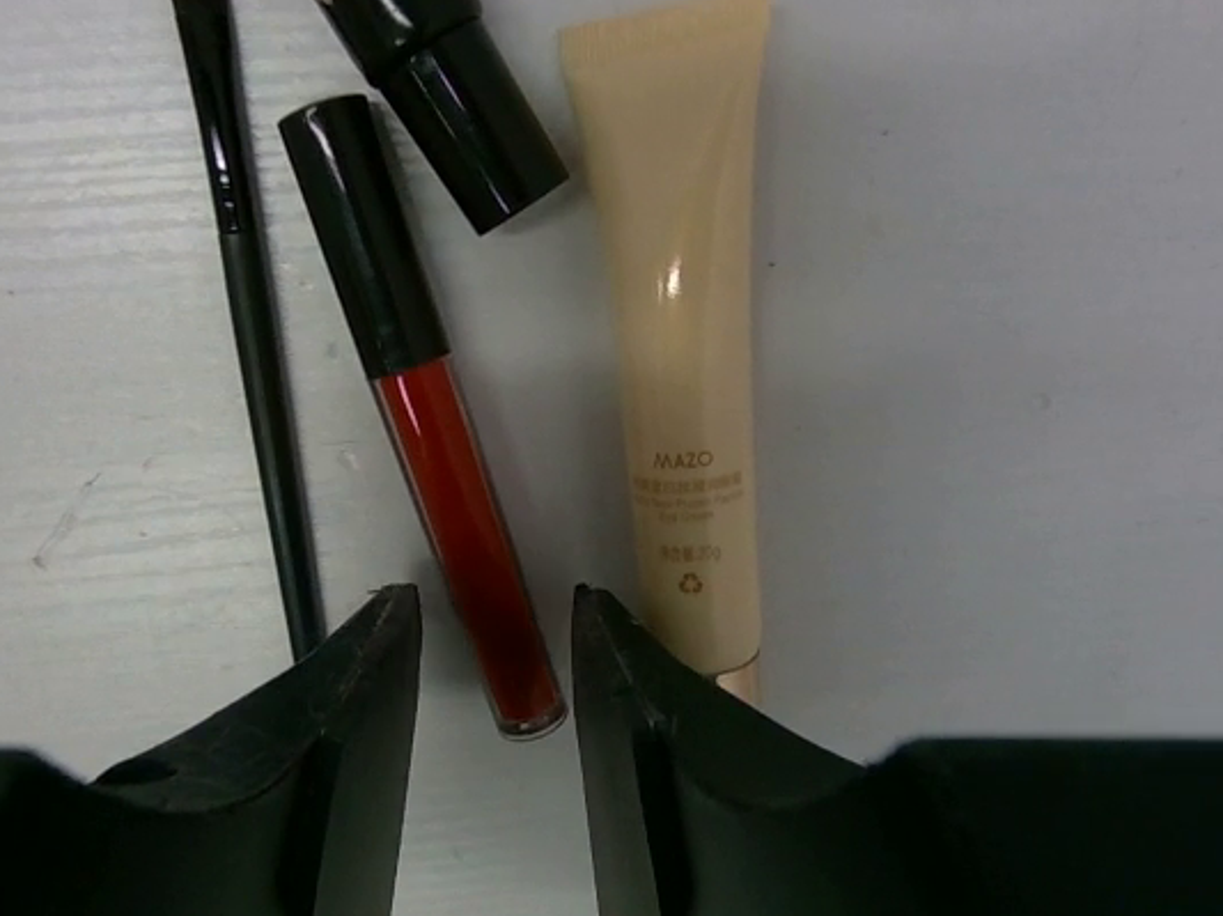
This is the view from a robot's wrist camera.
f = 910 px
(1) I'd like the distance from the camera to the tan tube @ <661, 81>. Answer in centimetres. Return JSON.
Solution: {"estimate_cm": 12.4}
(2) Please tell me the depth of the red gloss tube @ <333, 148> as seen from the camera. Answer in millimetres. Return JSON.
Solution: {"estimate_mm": 123}
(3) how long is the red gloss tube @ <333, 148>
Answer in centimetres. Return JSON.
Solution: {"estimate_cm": 10.3}
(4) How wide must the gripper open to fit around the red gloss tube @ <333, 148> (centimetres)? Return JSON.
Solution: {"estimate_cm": 1.1}
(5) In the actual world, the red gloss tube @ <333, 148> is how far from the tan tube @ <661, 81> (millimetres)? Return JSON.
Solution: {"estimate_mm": 46}
